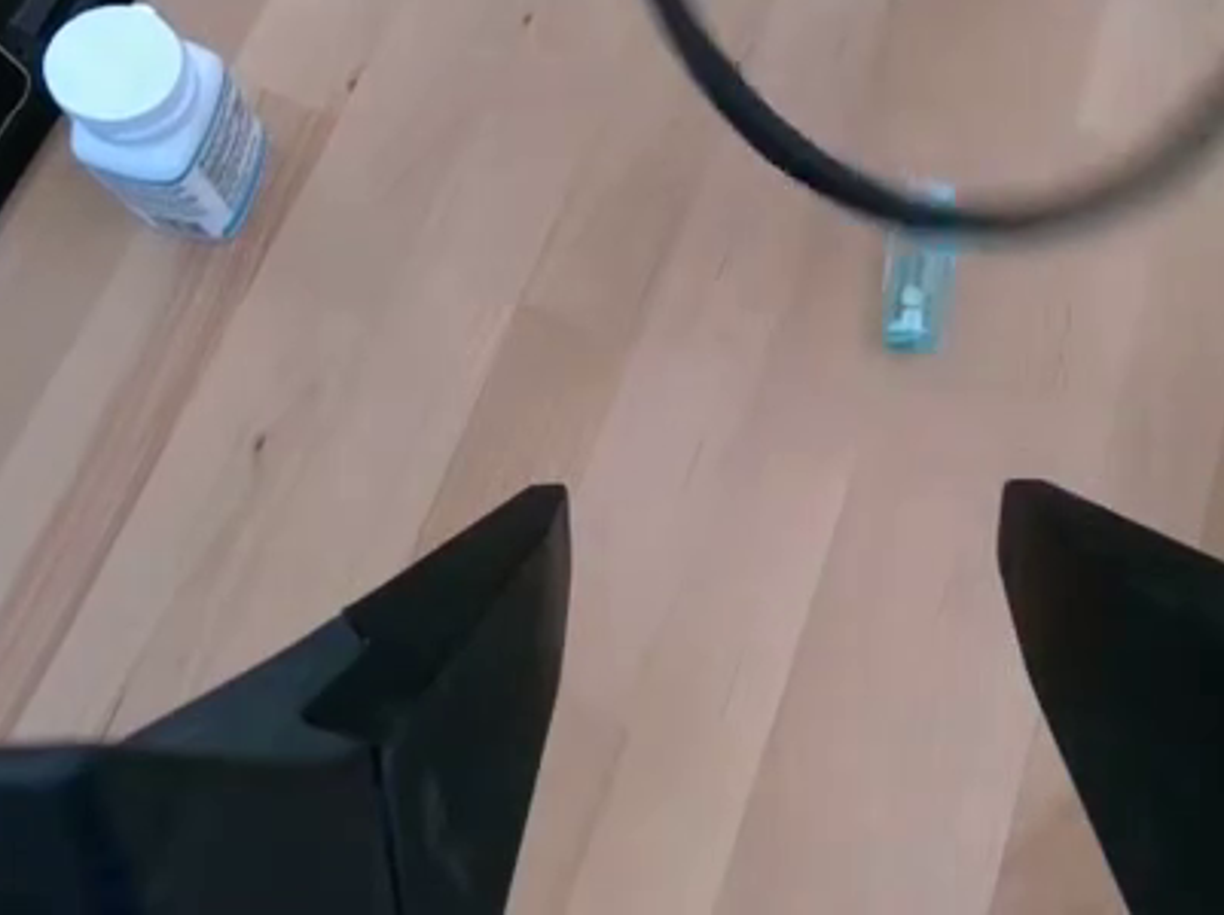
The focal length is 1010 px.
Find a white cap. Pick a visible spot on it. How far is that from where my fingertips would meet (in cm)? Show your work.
Where the fingertips would meet: pixel (803, 535), depth ≈ 10.9 cm
White cap: pixel (117, 59), depth ≈ 30.1 cm
Forward = object depth - fingertip depth = 30.1 - 10.9 = 19.2 cm
Right of the fingertips ≈ -18.9 cm
Down from the fingertips ≈ -11.1 cm
Total distance = √(forward² + right² + down²) = √(19.2² + (-18.9)² + (-11.1)²) = 29.1 cm
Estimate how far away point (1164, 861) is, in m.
0.082
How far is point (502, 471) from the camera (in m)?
0.366
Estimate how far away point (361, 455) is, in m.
0.361
